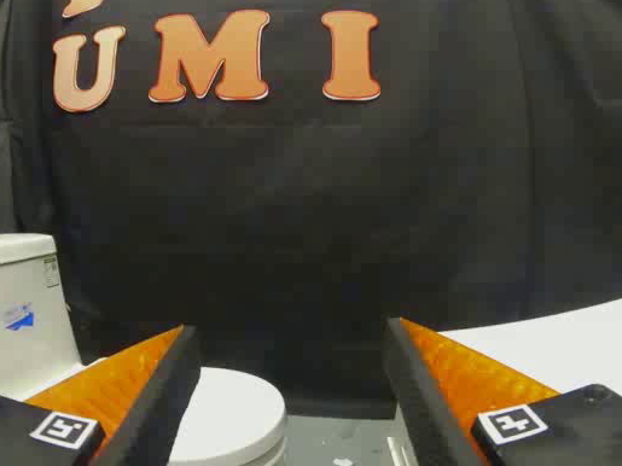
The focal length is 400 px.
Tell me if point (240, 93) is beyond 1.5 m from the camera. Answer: Nope
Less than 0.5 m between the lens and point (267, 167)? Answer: Nope
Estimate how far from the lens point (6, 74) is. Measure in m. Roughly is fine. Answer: 1.1 m
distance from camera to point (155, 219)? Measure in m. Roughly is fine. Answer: 1.2 m
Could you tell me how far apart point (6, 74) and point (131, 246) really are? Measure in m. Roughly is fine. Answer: 1.0 m
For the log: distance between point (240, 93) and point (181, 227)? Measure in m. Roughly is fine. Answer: 0.5 m
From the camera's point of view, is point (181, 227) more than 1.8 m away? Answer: Nope
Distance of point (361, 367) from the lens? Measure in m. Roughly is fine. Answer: 1.2 m
